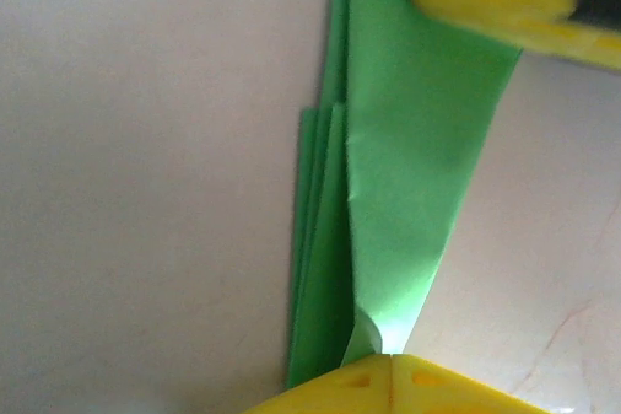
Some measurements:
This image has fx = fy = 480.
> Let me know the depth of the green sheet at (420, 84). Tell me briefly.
9.8 cm from the camera.
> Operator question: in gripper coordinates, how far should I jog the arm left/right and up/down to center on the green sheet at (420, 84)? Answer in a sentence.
The gripper should go 0.6 cm right and 5.1 cm up.
